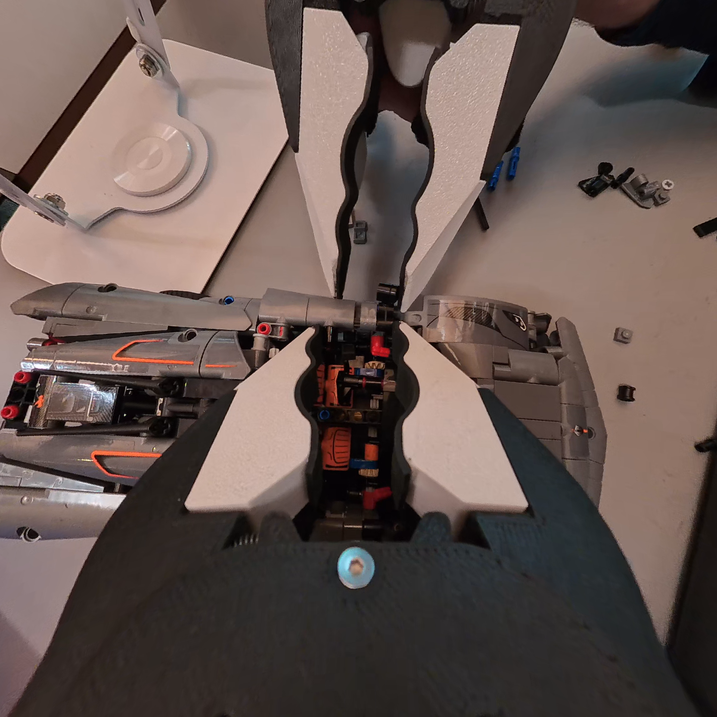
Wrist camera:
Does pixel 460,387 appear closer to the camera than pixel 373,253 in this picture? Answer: Yes
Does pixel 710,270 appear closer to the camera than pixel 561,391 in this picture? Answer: No
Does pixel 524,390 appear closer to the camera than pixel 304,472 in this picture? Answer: No
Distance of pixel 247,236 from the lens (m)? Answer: 0.218
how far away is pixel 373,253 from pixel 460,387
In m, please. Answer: 0.144
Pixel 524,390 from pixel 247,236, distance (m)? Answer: 0.204
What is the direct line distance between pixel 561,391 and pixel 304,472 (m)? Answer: 0.127
